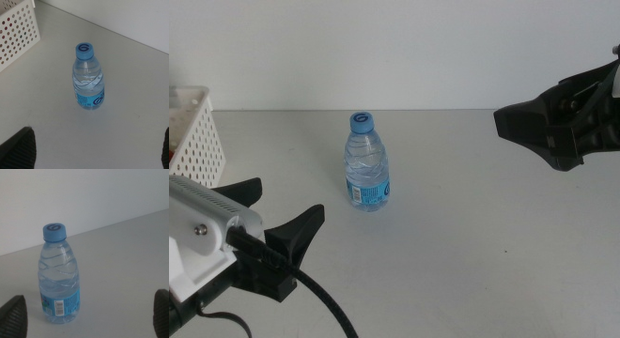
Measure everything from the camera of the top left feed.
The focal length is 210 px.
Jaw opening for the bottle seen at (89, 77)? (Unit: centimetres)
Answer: 6.1 centimetres
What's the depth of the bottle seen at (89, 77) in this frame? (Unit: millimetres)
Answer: 407 millimetres
